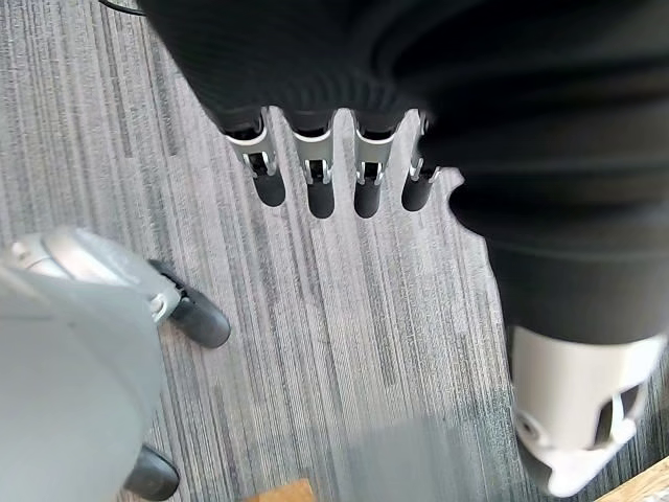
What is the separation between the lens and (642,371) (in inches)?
2.33

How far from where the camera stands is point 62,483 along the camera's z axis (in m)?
0.149

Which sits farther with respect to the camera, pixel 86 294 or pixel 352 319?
pixel 352 319

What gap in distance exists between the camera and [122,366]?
19.6cm

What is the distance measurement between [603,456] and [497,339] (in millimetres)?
612

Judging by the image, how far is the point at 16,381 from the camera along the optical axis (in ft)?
0.457

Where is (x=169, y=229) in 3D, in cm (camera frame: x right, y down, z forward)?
(-26.7, -6.3, 51.1)

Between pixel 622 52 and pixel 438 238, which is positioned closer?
pixel 622 52

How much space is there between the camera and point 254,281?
1.757 feet

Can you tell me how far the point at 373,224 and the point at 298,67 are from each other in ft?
1.703

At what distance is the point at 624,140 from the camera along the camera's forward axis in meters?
0.044

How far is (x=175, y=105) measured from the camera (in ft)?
1.706

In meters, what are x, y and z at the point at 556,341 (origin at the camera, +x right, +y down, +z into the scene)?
(0.040, 0.013, 0.062)

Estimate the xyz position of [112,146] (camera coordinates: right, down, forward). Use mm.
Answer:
(-347, -186, 497)

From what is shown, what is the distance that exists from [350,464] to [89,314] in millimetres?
506

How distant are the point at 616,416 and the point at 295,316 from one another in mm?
503

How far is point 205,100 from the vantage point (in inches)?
3.39

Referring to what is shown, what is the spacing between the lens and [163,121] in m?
0.515

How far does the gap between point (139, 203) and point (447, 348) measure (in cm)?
57.1

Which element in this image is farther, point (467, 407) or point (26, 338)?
point (467, 407)

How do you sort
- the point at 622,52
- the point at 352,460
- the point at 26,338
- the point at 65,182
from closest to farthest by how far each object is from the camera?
the point at 622,52 < the point at 26,338 < the point at 65,182 < the point at 352,460

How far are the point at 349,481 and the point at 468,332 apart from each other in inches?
13.15

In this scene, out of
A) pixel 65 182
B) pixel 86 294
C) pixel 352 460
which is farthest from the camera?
pixel 352 460
